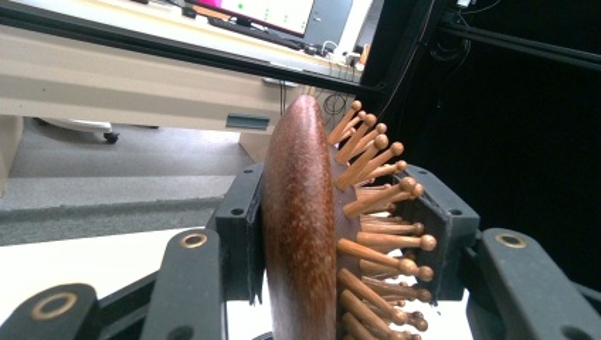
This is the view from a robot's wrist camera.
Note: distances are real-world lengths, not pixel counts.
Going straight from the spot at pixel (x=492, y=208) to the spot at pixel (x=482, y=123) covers 0.334 m.
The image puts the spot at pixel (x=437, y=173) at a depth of 1.375 m.
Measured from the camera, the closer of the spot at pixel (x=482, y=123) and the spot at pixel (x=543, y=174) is the spot at pixel (x=543, y=174).
